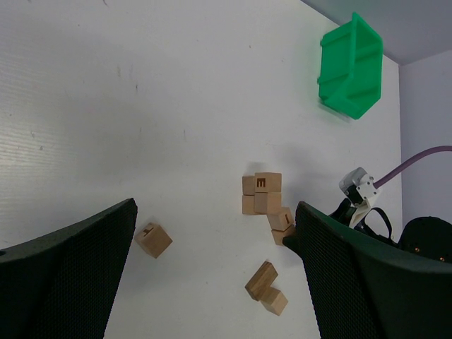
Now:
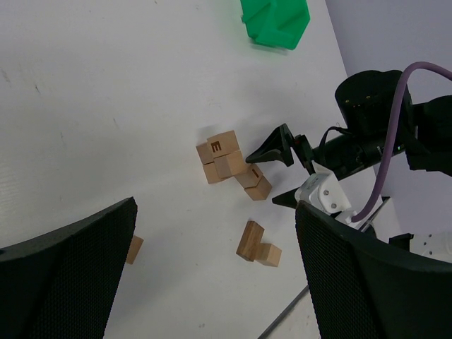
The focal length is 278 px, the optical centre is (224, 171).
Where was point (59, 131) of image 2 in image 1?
[140, 126]
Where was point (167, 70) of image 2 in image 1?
[241, 104]
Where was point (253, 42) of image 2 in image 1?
[321, 102]
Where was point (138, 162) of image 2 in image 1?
[191, 172]
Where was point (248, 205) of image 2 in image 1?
[270, 247]
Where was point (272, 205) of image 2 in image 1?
[292, 254]
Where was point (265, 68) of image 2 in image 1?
[325, 128]
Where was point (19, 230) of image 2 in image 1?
[81, 194]
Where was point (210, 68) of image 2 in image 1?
[277, 114]
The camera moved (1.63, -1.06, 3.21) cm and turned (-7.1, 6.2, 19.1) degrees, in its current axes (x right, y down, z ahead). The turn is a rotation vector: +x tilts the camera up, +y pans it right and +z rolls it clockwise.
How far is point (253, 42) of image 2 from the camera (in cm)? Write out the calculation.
Same point in image 1: (321, 102)
Lens distortion: small
With the camera's turn undone = (321, 102) rotated by (7.1, -6.2, -19.1) degrees = (259, 43)
Parallax in x = 259 - 253 = 6 px, too small to triangulate
Depth by eye: about 55.0 cm
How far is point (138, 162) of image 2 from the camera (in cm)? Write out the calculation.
Same point in image 1: (191, 172)
Lens distortion: small
With the camera's turn undone = (191, 172) rotated by (7.1, -6.2, -19.1) degrees = (157, 154)
Parallax in x = 157 - 138 = 19 px
Pixels from centre = 157 - 224 = -67 px
Depth = (focal length * move right - pixels from centre * move ahead) / parallax = (278 * 1.63 - (-67) * 3.21) / 19 = (453.14 - (-215.07)) / 19 = 668.21 / 19 = 35.2 cm
